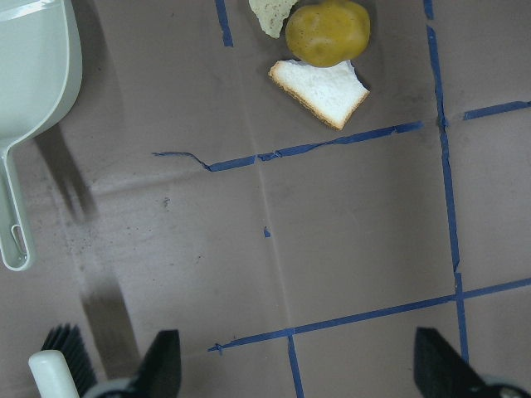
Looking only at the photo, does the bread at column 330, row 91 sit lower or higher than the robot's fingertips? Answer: higher
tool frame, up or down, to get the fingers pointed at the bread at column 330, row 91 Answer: up
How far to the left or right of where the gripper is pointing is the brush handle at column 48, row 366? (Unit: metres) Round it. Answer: left 0.23 metres
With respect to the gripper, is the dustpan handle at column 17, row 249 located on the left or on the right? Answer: left
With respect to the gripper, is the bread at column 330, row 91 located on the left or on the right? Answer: right
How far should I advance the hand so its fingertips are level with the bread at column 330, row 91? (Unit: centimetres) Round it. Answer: 31 centimetres
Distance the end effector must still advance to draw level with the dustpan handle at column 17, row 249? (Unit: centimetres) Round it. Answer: 25 centimetres
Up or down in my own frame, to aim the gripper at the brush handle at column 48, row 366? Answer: down
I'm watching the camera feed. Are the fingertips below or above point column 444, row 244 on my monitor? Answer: below
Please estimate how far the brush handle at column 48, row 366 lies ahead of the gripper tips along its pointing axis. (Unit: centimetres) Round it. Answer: 20 centimetres
